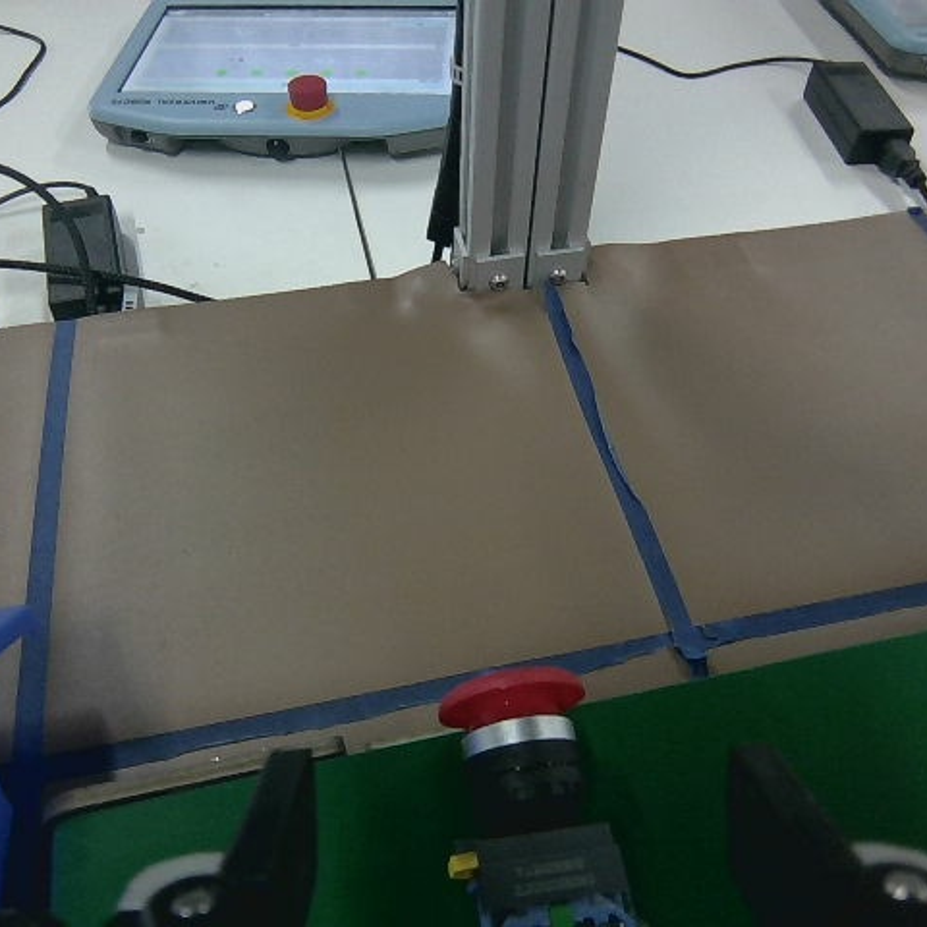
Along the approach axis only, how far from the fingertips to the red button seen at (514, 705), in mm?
82mm
